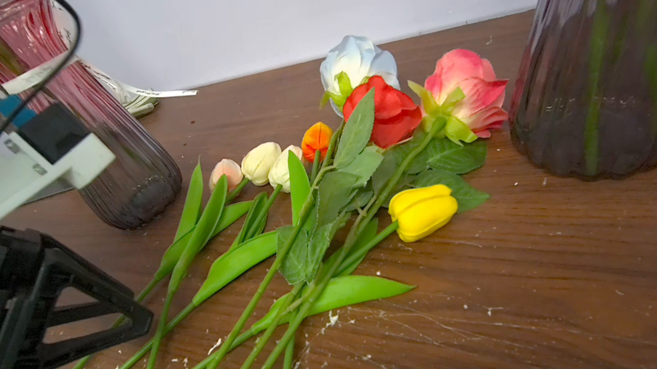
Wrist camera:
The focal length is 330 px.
- dist the orange tulip seen at (x=315, y=139) to the yellow tulip seen at (x=422, y=209): 13.5cm
- object width the yellow tulip seen at (x=422, y=209): 4.2cm
- the orange tulip seen at (x=315, y=139) depth estimate: 32.8cm
